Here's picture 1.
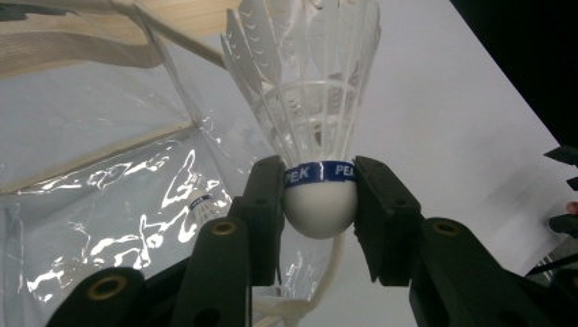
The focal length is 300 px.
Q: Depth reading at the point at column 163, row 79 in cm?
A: 37.0 cm
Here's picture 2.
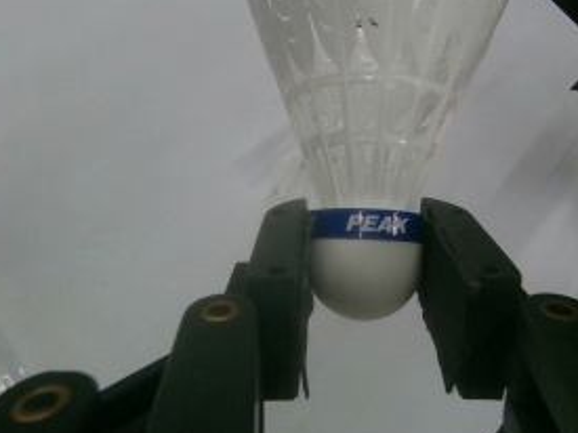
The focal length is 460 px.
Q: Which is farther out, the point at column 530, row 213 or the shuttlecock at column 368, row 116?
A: The point at column 530, row 213
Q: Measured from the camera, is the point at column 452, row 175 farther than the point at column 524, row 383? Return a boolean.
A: True
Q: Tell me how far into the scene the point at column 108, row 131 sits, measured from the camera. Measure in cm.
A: 30.6 cm
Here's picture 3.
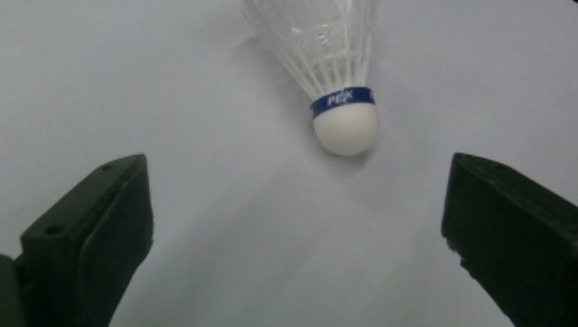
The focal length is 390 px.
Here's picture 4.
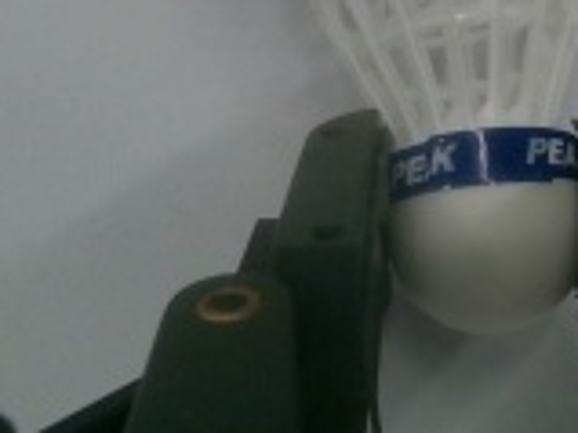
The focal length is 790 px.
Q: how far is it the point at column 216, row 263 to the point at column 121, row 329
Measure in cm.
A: 1.5 cm
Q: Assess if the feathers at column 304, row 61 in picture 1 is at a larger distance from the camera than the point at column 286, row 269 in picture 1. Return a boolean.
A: False
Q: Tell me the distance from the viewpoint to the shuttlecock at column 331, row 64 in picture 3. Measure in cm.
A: 15.1 cm
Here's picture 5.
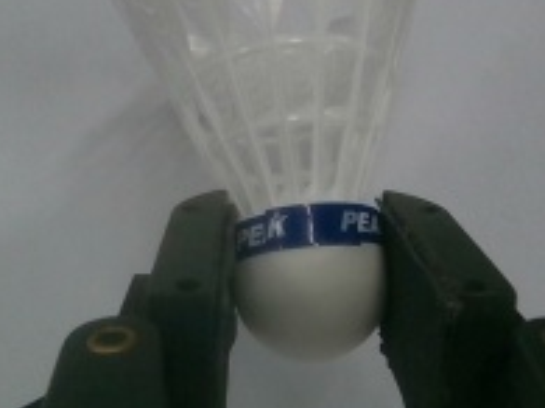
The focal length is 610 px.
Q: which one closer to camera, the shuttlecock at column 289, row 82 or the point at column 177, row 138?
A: The shuttlecock at column 289, row 82
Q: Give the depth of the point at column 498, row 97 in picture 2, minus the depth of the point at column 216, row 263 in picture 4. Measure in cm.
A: 28.2 cm
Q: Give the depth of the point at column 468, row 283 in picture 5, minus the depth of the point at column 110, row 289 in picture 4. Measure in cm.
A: -3.4 cm
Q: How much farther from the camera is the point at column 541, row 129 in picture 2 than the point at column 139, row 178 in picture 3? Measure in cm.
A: 30.6 cm
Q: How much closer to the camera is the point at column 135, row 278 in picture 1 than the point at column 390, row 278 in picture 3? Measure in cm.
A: 8.3 cm
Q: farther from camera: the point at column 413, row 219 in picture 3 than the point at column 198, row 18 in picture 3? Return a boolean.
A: False
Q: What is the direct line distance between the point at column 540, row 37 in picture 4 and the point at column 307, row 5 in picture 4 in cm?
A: 5.9 cm
